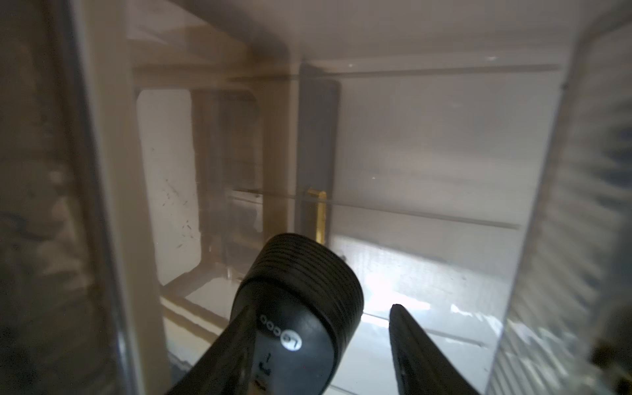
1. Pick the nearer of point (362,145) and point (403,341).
point (403,341)
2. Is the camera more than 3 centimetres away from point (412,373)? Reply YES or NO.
YES
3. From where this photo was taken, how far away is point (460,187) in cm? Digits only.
16.1
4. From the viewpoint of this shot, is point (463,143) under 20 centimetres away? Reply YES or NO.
YES
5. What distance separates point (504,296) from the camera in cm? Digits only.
16.2
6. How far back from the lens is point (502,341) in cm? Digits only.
16.8
